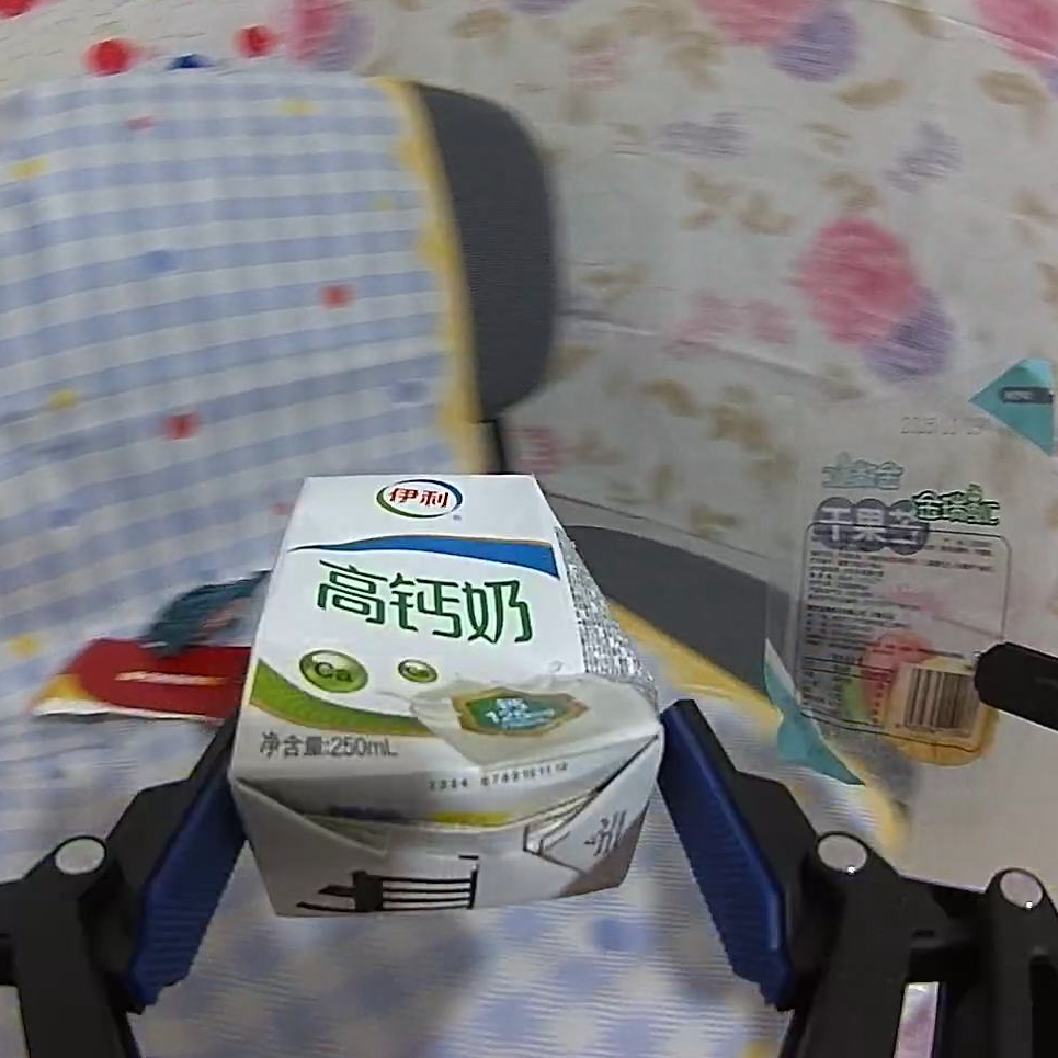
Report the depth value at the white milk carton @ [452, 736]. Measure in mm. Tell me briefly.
Estimated at 103 mm.
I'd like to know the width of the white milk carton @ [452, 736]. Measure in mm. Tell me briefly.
Close to 70 mm.
